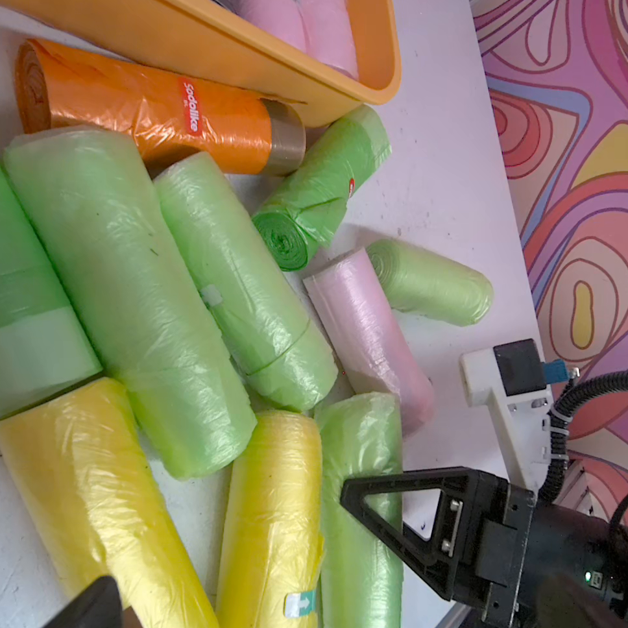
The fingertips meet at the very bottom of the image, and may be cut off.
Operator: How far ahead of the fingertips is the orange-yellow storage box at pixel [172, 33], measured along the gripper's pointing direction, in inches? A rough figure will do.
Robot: I'd say 7 in.
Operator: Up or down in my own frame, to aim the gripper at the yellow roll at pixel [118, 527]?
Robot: For pointing at the yellow roll at pixel [118, 527], the required vertical shift in the tool frame is down.
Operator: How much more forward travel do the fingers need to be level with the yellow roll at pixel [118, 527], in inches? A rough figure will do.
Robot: About 2 in, forward only.
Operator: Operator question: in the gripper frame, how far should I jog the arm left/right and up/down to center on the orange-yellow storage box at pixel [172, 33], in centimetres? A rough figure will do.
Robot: Move 7 cm to the left and 12 cm up.
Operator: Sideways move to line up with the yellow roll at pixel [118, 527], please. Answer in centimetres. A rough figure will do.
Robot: Just about 8 cm to the left.
